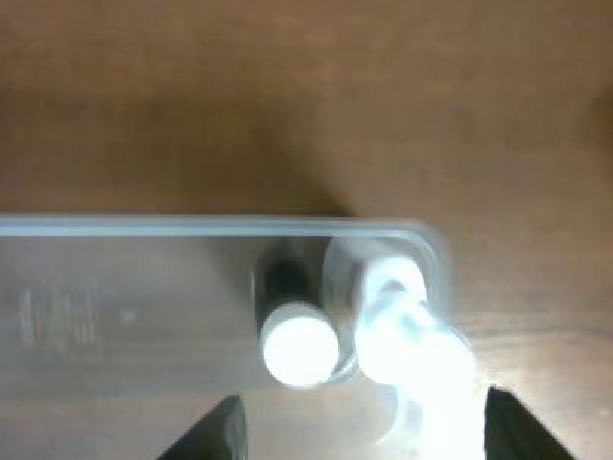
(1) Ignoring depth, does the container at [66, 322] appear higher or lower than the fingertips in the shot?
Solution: Higher.
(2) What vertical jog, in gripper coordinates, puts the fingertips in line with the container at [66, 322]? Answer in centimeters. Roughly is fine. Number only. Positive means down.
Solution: 9
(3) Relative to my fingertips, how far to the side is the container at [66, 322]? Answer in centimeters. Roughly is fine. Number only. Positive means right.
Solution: -17
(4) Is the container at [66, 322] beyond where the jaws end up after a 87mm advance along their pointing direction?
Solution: Yes.
